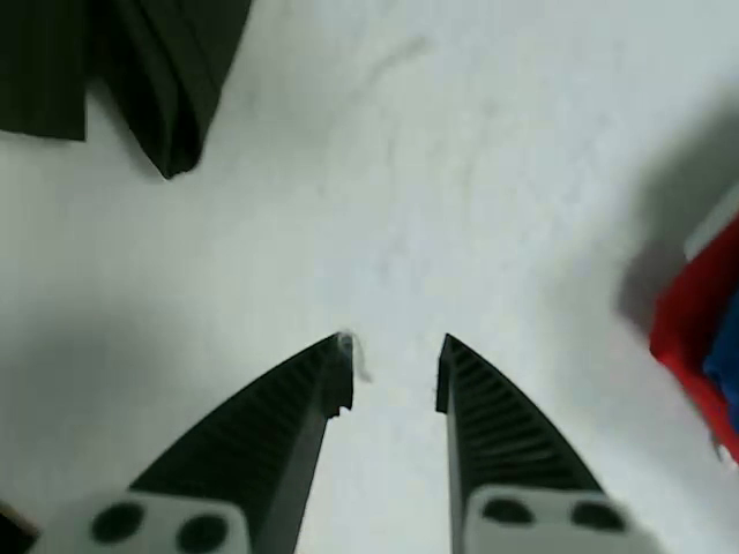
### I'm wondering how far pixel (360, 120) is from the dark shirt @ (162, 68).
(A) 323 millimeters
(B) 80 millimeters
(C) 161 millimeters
(B)

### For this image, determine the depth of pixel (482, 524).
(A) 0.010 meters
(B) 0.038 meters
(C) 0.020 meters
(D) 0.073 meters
(D)

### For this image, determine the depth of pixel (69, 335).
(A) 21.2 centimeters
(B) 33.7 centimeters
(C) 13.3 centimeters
(A)

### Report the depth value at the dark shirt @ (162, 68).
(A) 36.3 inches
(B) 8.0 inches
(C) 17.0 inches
(B)

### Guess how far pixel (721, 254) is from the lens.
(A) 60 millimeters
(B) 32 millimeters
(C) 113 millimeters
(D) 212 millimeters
(D)

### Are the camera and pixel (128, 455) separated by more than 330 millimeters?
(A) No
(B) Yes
(A)

